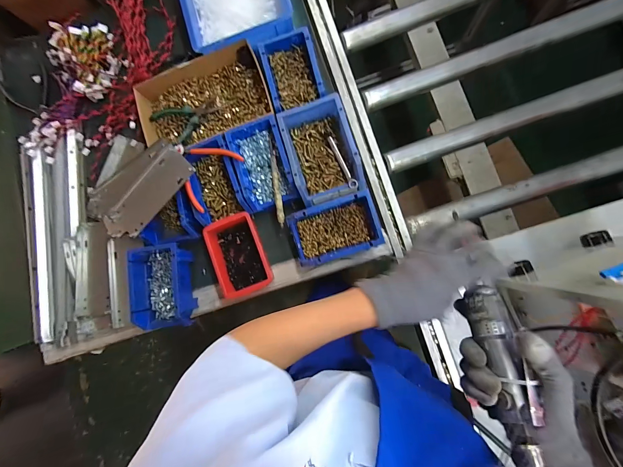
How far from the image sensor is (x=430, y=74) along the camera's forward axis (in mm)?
640

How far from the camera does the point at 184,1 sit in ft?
1.91

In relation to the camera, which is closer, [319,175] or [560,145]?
[319,175]

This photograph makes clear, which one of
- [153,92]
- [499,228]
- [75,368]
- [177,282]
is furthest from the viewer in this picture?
[75,368]

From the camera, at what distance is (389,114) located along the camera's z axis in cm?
136.2

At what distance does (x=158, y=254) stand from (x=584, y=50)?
1600mm

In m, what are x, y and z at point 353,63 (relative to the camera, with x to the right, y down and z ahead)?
(0.190, -0.775, 1.308)

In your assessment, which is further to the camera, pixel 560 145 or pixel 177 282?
pixel 560 145

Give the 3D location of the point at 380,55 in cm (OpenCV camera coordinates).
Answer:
(30.9, -79.2, 128.3)

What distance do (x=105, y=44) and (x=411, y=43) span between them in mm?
808

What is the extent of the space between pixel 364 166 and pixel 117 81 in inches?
23.54

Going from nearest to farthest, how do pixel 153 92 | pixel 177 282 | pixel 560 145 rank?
1. pixel 177 282
2. pixel 153 92
3. pixel 560 145

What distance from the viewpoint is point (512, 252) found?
0.56 meters

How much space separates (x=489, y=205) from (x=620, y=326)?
0.29m

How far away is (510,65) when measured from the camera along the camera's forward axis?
4.420ft

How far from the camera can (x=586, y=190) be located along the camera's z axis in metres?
1.17

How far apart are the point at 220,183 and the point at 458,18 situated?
1368mm

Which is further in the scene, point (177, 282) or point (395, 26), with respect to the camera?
point (395, 26)

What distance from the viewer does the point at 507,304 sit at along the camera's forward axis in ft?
1.75

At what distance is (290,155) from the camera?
525 mm

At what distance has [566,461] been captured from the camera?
0.28 metres

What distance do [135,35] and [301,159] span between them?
0.47 m

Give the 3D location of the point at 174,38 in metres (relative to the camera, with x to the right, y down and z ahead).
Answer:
(-0.313, -0.444, 0.655)
